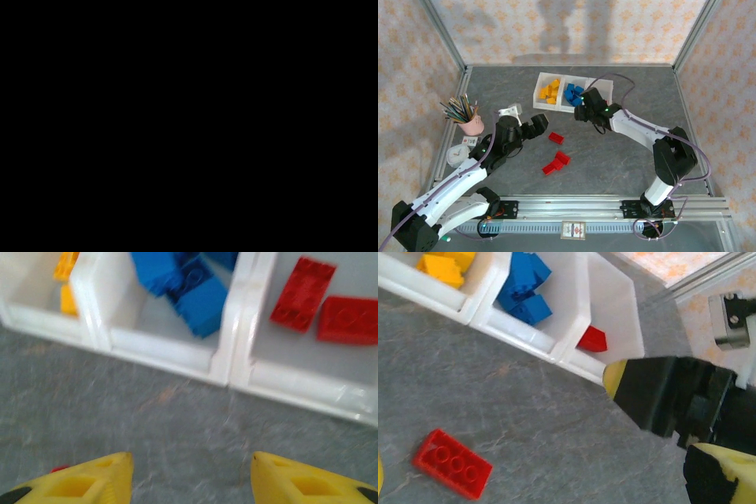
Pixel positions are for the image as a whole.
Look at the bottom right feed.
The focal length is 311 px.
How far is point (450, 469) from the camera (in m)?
0.262
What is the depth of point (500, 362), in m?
0.369
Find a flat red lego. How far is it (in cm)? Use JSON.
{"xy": [452, 463], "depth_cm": 26.8}
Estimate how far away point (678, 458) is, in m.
0.525
